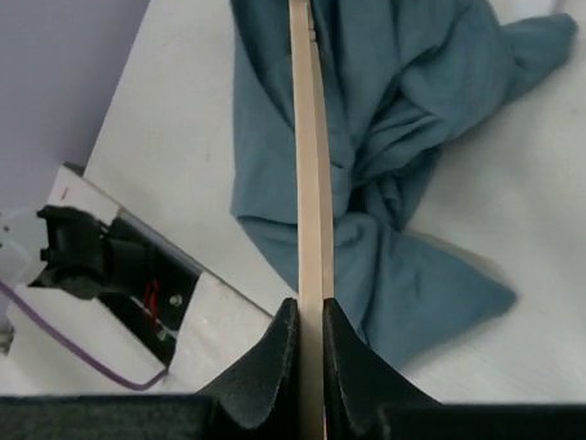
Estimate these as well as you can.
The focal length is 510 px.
(1) Report the depth value at the spot at <515, 157>.
A. 39.6 centimetres
B. 70.3 centimetres
Solution: A
(2) Report the depth value at the spot at <559, 38>.
A. 59.3 centimetres
B. 36.0 centimetres
Solution: B
(3) Report the depth value at the spot at <154, 145>.
A. 291.5 centimetres
B. 142.5 centimetres
C. 69.7 centimetres
Solution: C
(4) Report the depth value at the spot at <1, 347>.
A. 51.7 centimetres
B. 131.3 centimetres
C. 209.1 centimetres
D. 82.4 centimetres
Solution: D
(5) Report the depth value at the spot at <16, 82>.
A. 73.2 centimetres
B. 156.9 centimetres
Solution: A
